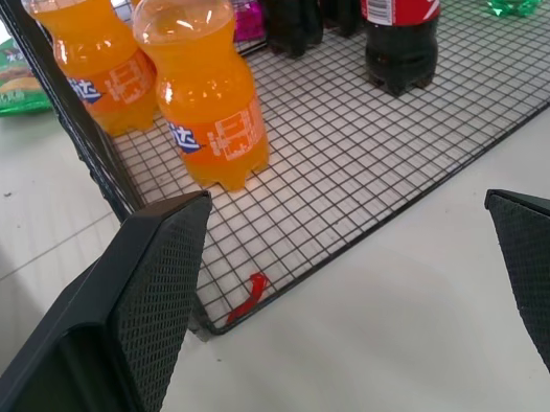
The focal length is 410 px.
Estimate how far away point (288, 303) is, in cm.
22.8
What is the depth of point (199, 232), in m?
0.097
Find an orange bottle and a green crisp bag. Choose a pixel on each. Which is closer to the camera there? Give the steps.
Orange bottle: at (184, 19), depth ≈ 22.3 cm
Green crisp bag: at (13, 92), depth ≈ 38.8 cm
Compare the depths: 22.3 < 38.8
Closer to the camera: orange bottle
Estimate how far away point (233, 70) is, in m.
0.251
